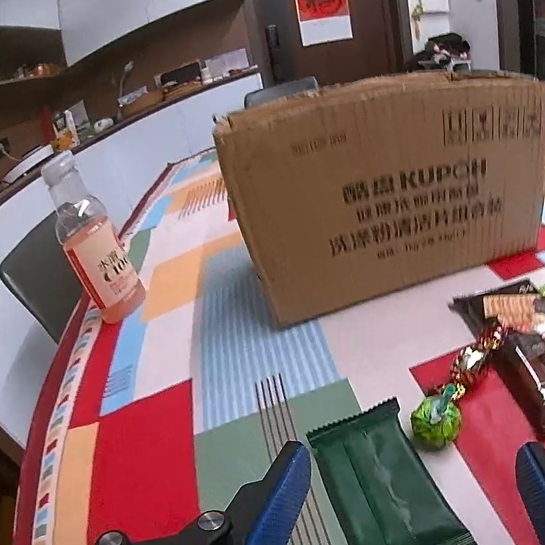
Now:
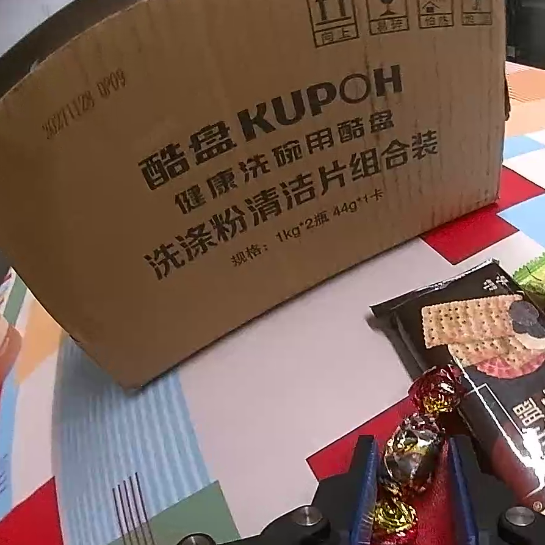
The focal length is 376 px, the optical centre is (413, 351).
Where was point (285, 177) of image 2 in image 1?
[417, 213]
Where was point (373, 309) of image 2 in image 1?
[454, 299]
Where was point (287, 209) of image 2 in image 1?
[414, 232]
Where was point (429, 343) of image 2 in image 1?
[487, 315]
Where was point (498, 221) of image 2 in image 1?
[534, 260]
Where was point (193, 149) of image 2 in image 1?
[373, 186]
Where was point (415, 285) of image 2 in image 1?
[479, 289]
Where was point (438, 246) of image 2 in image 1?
[495, 270]
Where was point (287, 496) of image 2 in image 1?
[394, 387]
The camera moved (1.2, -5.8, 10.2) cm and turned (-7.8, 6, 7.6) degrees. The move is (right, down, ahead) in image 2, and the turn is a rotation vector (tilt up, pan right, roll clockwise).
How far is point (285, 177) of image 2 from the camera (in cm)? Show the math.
In image 1: (417, 213)
Lens distortion: too large to triangulate
Depth by eye ≈ 12.6 cm
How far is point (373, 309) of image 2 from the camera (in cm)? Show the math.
In image 1: (454, 299)
Lens distortion: small
Corrected for the turn = (454, 299) rotated by (7.8, -6, -7.6) degrees = (404, 243)
Shift in y = 243 − 309 = -66 px
Pixels from centre = 243 − 351 = -108 px
Depth = (focal length × move down − pixels from centre × move ahead) / shift = (376 × (-5.8) − (-108) × 10.2) / (-66) = (-2180.8 − (-1101.6)) / (-66) = -1079.2 / (-66) = 16.4 cm
